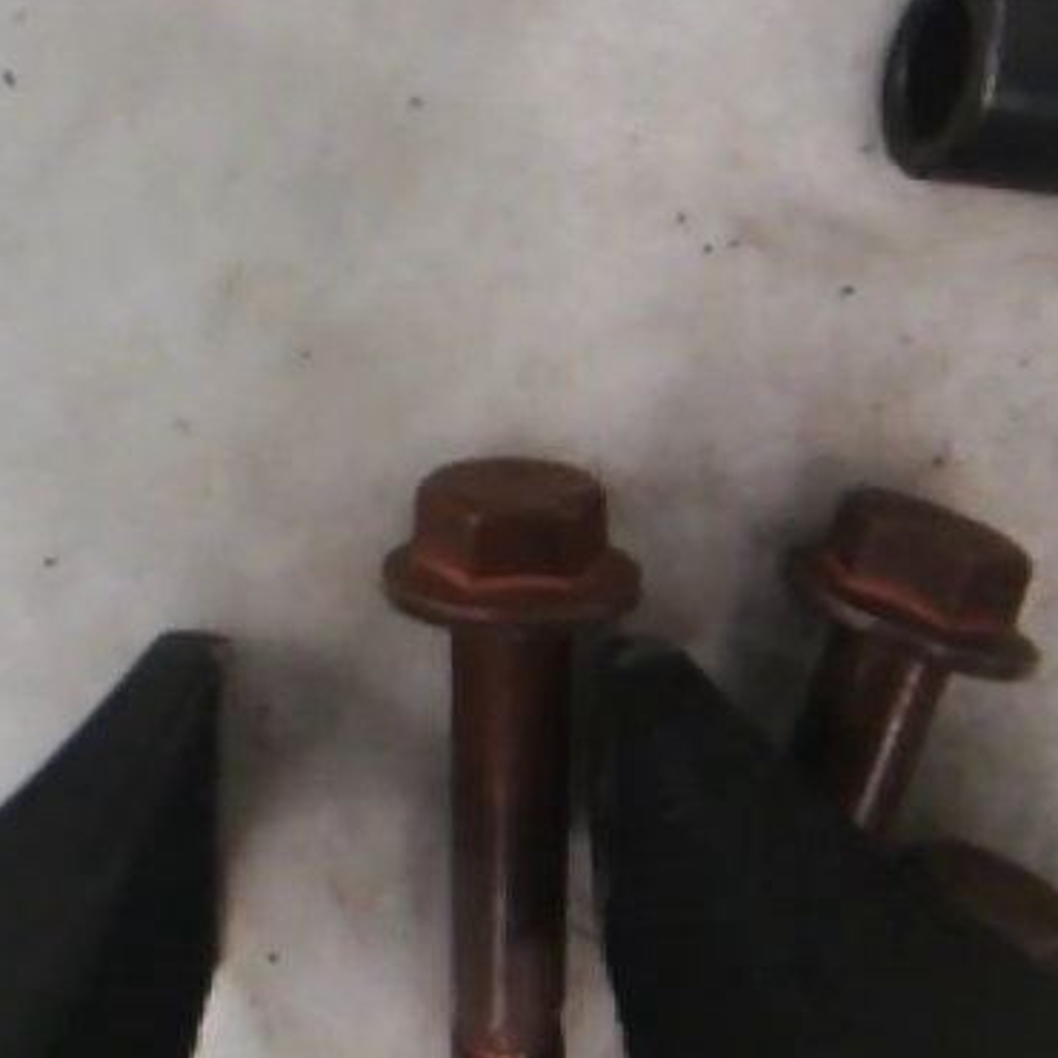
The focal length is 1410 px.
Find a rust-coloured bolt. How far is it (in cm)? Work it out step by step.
Position in the image: (919, 581)
Edges: (796, 741), (988, 526)
Size in pixels = sqrt((988 - 796)^2 + (741 - 526)^2) = 288 px
True size ≈ 2.4 cm
Distance = focal length * true size / size in pixels = 1410 * 2.4 / 288 = 11.8 cm
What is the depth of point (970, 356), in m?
0.124
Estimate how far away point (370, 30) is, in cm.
11.7
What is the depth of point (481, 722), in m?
0.112
